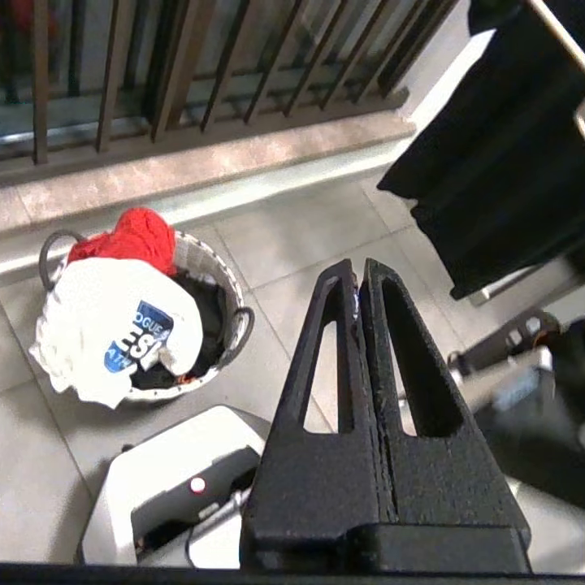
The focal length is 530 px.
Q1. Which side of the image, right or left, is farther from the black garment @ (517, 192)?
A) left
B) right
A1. A)

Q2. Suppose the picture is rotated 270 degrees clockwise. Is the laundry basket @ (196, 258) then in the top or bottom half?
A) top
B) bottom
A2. B)

